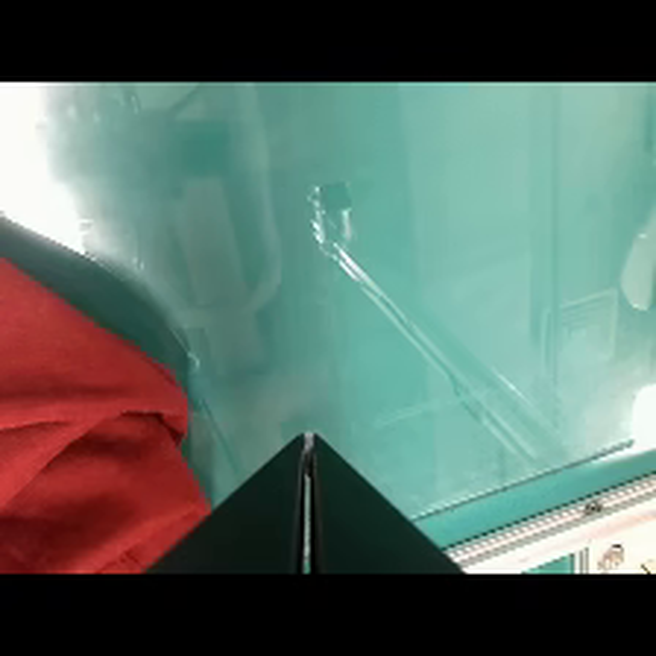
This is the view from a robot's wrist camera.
- Could you estimate how far the surface at (531, 306) is from the camera? In millimetres, please. Just the number.
= 361
- What's the straight distance from the surface at (115, 297) over to the surface at (185, 440)? In millimetres, please. Just the number.
= 82
- Give the depth of the surface at (115, 297) relative to the camera. In millimetres, please. Just the number.
= 301
- How far from the camera would you say the surface at (508, 285) is? In millimetres, please. Just the number.
= 352
- Distance of the surface at (185, 440) from the lens? In millimetres, please. Just the number.
= 342
- how far is the surface at (613, 203) from the surface at (508, 285) in real life
In millimetres, please. Just the number.
= 65
- Along the viewing direction, how far away is the surface at (613, 203)? In millimetres, please. Just the number.
= 347
- Is the surface at (528, 256) nearer than 200 millimeters to the camera or not?
= no
